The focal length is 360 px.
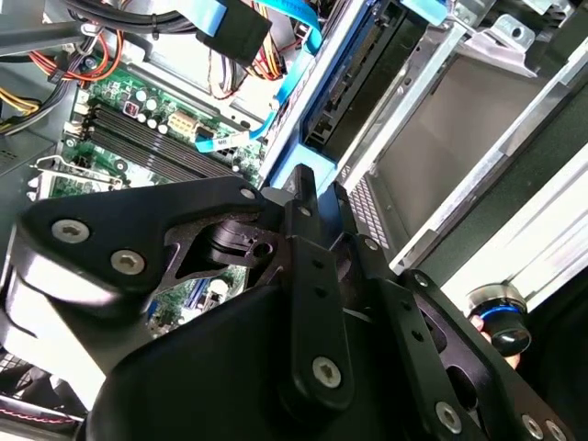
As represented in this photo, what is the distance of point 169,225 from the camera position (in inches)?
3.32

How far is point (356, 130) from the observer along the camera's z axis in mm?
163

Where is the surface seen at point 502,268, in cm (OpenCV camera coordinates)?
(22.6, 5.4, 38.9)

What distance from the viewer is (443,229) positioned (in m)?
0.168

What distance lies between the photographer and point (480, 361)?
0.313 ft

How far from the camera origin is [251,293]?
85mm

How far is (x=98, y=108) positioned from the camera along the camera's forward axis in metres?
0.291

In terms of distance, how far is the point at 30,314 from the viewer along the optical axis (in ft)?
0.221

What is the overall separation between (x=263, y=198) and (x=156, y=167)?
0.766 feet

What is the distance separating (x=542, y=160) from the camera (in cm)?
14.6

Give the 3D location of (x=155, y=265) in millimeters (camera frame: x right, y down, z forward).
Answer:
(-27, 9, 72)

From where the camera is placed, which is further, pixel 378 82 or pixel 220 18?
pixel 378 82

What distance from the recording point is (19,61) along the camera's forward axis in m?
0.286

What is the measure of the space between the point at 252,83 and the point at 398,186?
142mm

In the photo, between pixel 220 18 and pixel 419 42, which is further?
pixel 419 42

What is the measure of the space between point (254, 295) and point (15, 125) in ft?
1.016

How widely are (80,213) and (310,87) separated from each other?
0.378ft

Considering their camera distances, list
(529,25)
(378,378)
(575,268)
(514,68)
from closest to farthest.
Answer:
(378,378), (529,25), (514,68), (575,268)

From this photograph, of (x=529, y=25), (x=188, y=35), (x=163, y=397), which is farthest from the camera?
(x=188, y=35)

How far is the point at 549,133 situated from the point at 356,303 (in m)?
0.105

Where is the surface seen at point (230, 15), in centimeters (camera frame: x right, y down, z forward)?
(-1.6, -5.2, 9.1)

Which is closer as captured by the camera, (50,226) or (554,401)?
(50,226)

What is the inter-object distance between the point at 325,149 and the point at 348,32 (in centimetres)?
4.9
